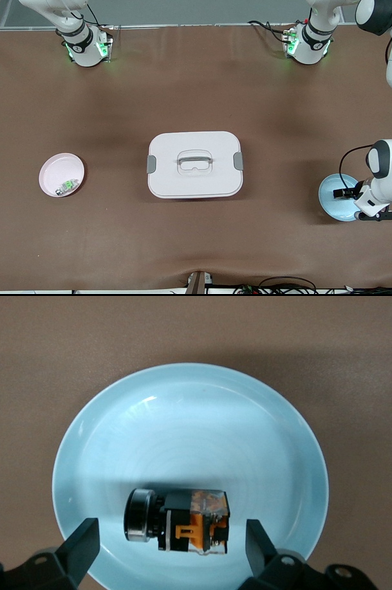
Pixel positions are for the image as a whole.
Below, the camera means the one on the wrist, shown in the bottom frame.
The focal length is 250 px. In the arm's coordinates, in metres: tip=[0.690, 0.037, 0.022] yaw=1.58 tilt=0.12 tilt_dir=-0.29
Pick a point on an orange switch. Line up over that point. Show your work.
Orange switch: pixel (184, 521)
Spot straight below the gripper: (172, 532)
Gap right in the image ≈ 0.009 m
Gap up in the image ≈ 0.014 m
Image right, in the arm's axes = (cos(yaw), sin(yaw)) = (cos(1.58), sin(1.58)) = (-0.009, 1.000)
Image up, in the arm's axes = (-sin(yaw), cos(yaw)) = (-1.000, -0.009)
Move = gap right × image right + gap up × image up = 0.009 × (-0.009, 1.000) + 0.014 × (-1.000, -0.009) = (-0.014, 0.009) m
Goal = tip + move = (0.690, 0.037) + (-0.014, 0.009) = (0.676, 0.046) m
Length of the move = √((-0.014)² + 0.009²) = 0.017 m
Lined up to begin with (within 0.02 m)? 0.017 < 0.02, so yes
